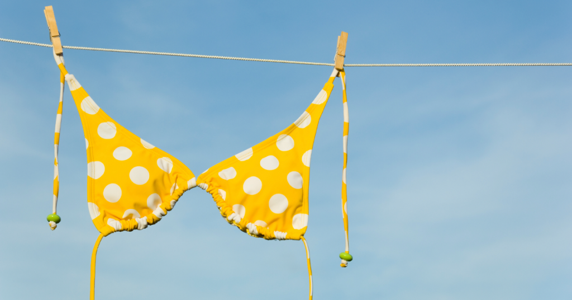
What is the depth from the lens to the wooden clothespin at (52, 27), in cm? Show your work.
Edge pixels: (48, 5), (58, 55)
Physical size parallel to the image plane ≈ 33.3 cm
Size in the image = √((58 − 48)² + (55 − 5)²) = 51 px
Focal length ≈ 470 px
Depth = focal length × physical size ÷ size in the image = 470 × 33.3 ÷ 51 = 306.9 cm
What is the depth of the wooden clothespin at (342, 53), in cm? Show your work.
Edge pixels: (343, 31), (338, 70)
Physical size parallel to the image plane ≈ 27.8 cm
Size in the image = √((343 − 338)² + (70 − 31)²) = 39 px
Depth = focal length × physical size ÷ size in the image = 470 × 27.8 ÷ 39 = 335.0 cm
